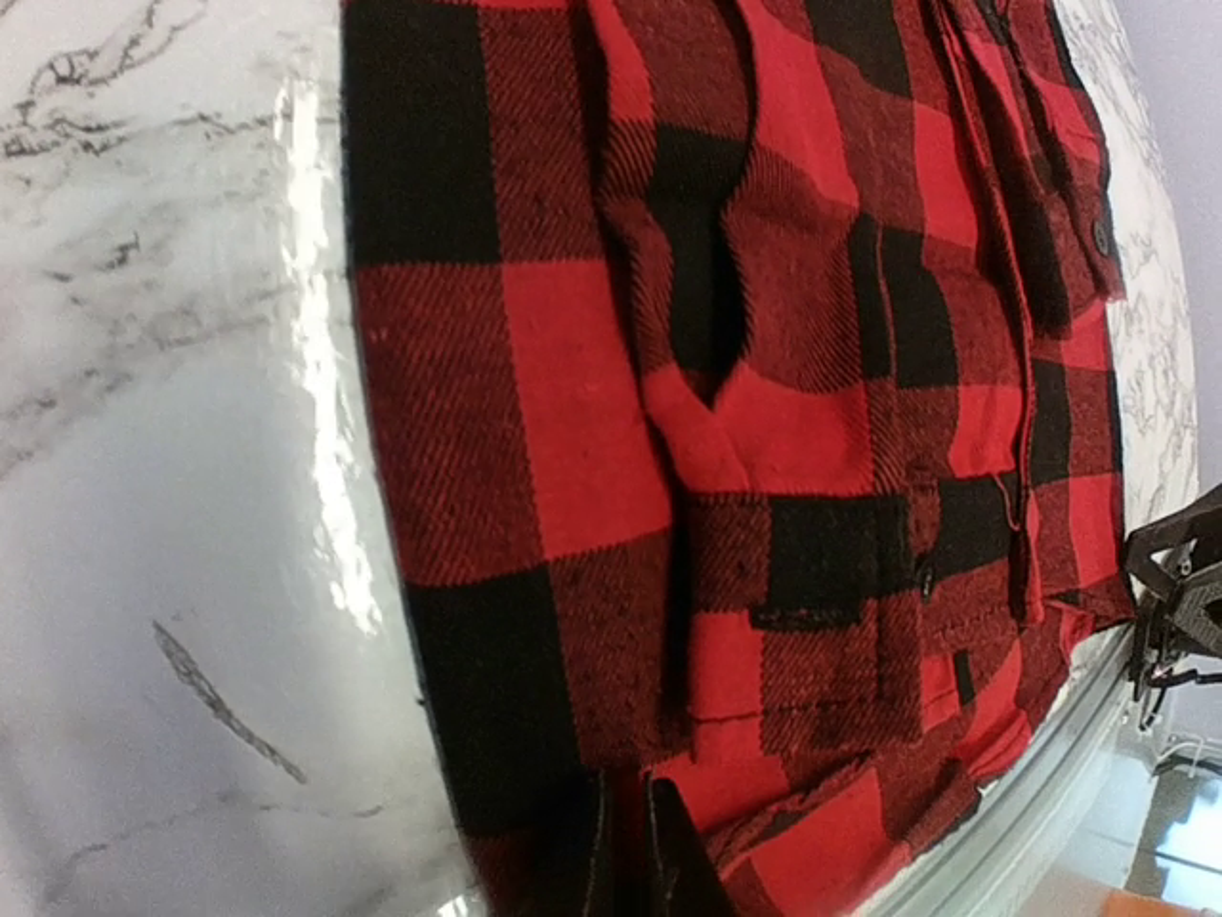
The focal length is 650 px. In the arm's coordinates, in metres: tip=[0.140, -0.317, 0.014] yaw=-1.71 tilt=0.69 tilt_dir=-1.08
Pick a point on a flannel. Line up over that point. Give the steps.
Flannel: pixel (736, 285)
Going straight down, the gripper lands at: (628, 806)
Error right in the image ≈ 0.020 m
Error up in the image ≈ 0.082 m
Image right, in the arm's axes = (cos(yaw), sin(yaw)) = (cos(-1.71), sin(-1.71)) = (-0.139, -0.990)
Image up, in the arm's axes = (-sin(yaw), cos(yaw)) = (0.990, -0.139)
Move = error right × image right + error up × image up = 0.020 × (-0.139, -0.990) + 0.082 × (0.990, -0.139) = (0.078, -0.031) m
Goal = tip + move = (0.140, -0.317) + (0.078, -0.031) = (0.218, -0.348) m
Length of the move = √(0.078² + (-0.031)²) = 0.084 m
Lined up before moving (within 0.02 m)? 0.084 ≥ 0.02, so no
